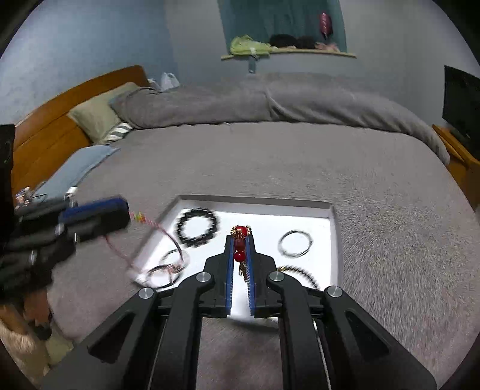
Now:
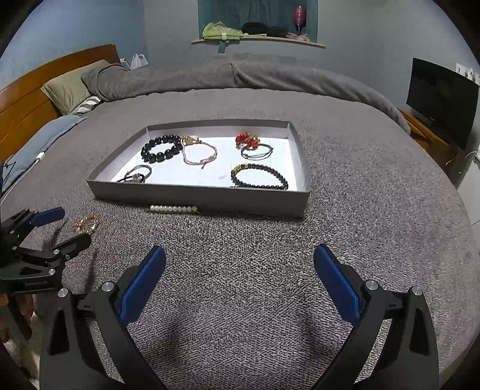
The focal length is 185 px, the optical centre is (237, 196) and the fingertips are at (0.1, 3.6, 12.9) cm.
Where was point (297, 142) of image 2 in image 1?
[337, 228]
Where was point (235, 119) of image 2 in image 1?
[273, 199]
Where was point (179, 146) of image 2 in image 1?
[214, 228]
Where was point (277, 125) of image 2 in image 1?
[318, 205]
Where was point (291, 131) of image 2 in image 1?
[333, 214]
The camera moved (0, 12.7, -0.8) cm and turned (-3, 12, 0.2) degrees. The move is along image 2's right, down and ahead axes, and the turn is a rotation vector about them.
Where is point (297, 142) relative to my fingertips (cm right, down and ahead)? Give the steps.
Same point in image 1: (337, 228)
Lens distortion: too large to triangulate
Estimated depth ≈ 25.5 cm
Right of the camera ≈ 8.9 cm
Down from the camera ≈ -8.0 cm
Offset = (right, down, depth) - fingertips = (8.9, -8.0, 25.5) - (0.1, 3.6, 12.9) = (8.8, -11.6, 12.6) cm
Is that point where the fingertips would close? no
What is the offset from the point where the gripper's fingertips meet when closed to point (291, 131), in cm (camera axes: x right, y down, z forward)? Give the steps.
Same point in image 1: (333, 214)
Lens distortion: too large to triangulate
Estimated depth ≈ 28.8 cm
Right of the camera ≈ 9.1 cm
Down from the camera ≈ -10.9 cm
Offset = (right, down, depth) - fingertips = (9.1, -10.9, 28.8) - (0.1, 3.6, 12.9) = (9.0, -14.5, 15.9) cm
Is that point where the fingertips would close? no
